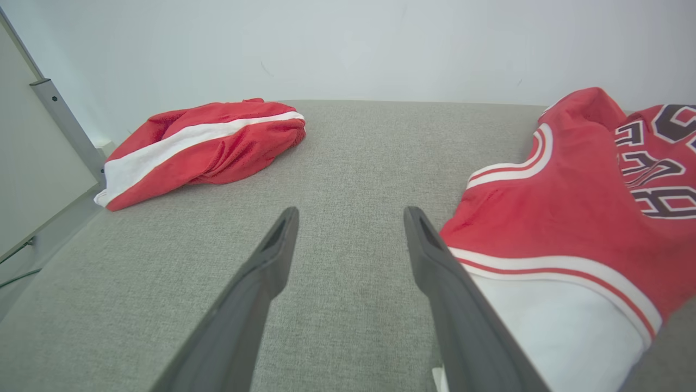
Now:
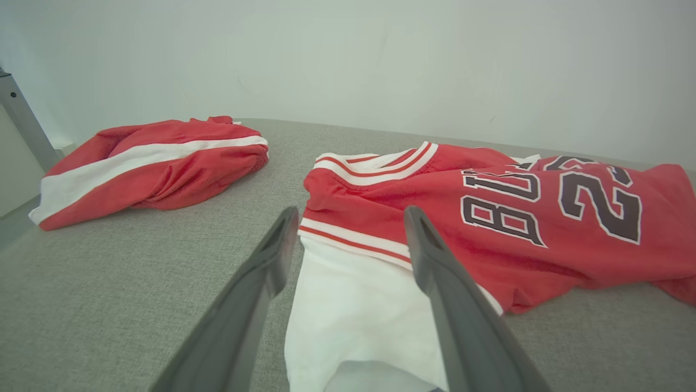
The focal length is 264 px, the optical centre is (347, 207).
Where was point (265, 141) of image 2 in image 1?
[302, 116]
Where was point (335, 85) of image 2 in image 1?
[357, 60]
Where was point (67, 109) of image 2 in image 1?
[102, 109]
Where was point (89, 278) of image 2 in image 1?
[163, 245]
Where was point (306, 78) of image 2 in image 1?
[328, 56]
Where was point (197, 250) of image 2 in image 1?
[256, 216]
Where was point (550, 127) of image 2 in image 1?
[583, 85]
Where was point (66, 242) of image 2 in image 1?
[135, 218]
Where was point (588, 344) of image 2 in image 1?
hidden
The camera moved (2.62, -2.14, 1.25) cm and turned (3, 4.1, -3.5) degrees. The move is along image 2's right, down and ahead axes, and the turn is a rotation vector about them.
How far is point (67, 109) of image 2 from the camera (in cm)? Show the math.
In image 1: (102, 109)
Lens distortion: too large to triangulate
Depth by eye ~ 69.2 cm
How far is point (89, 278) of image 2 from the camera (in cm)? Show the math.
In image 1: (163, 245)
Lens distortion: too large to triangulate
Depth by eye ~ 19.7 cm
